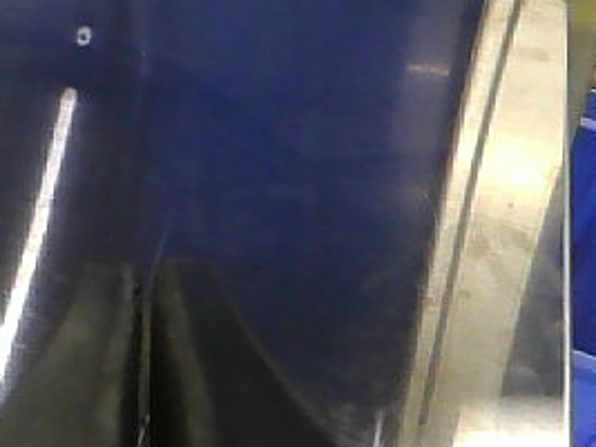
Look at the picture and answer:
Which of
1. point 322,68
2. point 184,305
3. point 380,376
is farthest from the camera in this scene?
point 322,68

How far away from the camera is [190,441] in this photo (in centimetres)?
8.5

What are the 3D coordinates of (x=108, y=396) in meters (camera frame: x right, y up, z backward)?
(-0.015, -0.014, -0.090)

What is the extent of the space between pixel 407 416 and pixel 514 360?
51 millimetres

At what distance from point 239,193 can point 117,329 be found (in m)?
0.386

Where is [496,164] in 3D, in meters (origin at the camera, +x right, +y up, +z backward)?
(0.089, 0.028, -0.521)

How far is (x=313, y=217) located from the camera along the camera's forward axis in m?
0.479

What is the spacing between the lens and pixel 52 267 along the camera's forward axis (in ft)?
1.439

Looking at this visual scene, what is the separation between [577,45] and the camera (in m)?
0.657

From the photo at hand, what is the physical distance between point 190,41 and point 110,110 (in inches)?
2.92

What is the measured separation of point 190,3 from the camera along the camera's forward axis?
1.959ft

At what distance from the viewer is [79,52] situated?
55.1 centimetres

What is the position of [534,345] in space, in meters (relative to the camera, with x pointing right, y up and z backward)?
(0.087, -0.044, -0.441)

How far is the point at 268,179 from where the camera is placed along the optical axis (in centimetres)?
49.4

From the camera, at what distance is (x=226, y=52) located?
1.859ft

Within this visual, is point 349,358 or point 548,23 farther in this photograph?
point 548,23

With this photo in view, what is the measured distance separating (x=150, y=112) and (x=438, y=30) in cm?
17.3

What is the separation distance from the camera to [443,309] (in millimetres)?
449

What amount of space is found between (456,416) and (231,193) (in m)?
0.135

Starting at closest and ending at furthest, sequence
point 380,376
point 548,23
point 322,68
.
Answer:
1. point 380,376
2. point 322,68
3. point 548,23

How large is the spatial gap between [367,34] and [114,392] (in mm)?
517

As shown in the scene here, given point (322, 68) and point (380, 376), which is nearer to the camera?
point (380, 376)
